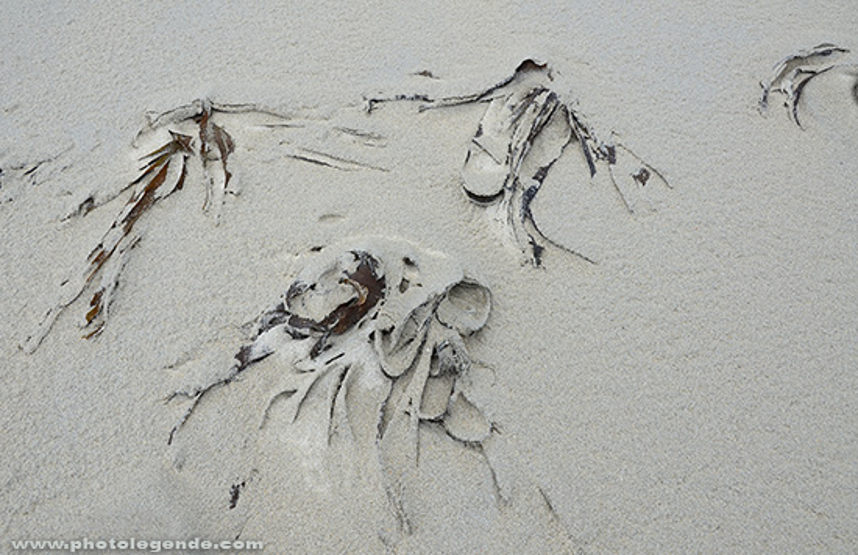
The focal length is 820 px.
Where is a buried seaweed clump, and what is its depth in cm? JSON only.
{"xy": [163, 183], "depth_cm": 179.1}
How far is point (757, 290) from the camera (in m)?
1.708
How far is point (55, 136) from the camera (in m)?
1.893
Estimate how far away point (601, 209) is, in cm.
180.1
